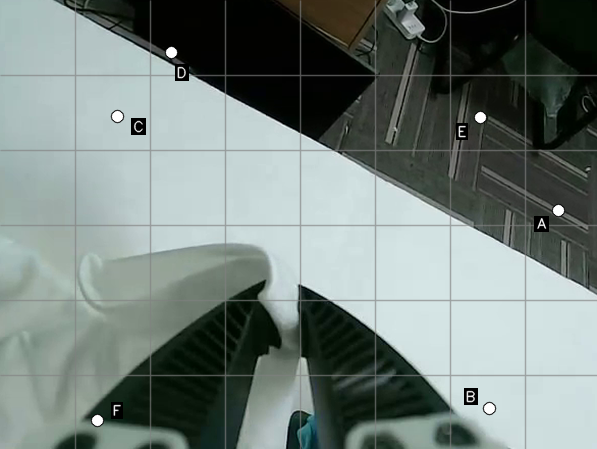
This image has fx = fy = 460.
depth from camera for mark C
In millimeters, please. 335 millimetres
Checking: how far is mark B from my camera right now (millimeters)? 353 millimetres
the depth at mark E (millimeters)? 1652 millimetres
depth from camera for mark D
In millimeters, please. 1142 millimetres
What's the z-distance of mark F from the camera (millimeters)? 82 millimetres
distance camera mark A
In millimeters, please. 1607 millimetres
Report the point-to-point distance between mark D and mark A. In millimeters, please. 1361 millimetres
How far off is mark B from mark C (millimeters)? 355 millimetres
